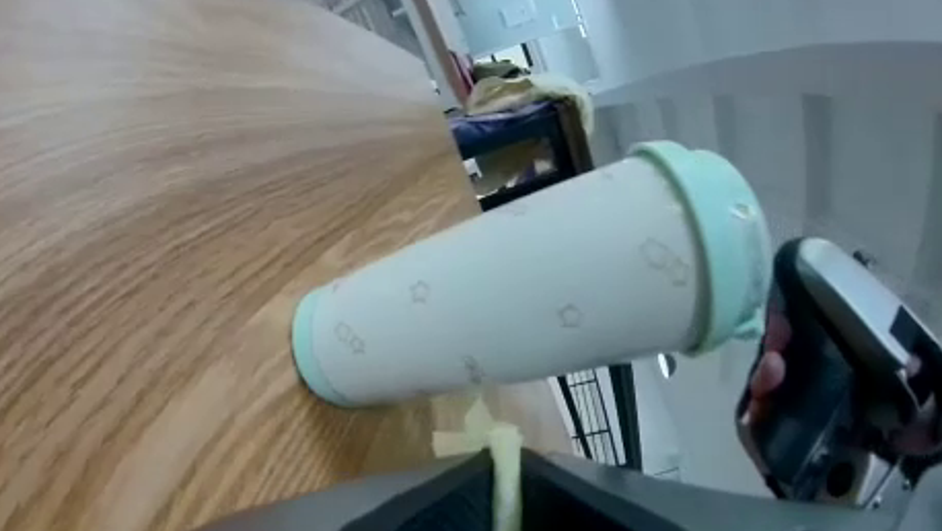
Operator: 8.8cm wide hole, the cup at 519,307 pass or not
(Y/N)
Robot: Y
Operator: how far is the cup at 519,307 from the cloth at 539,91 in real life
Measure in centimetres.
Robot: about 69.8cm
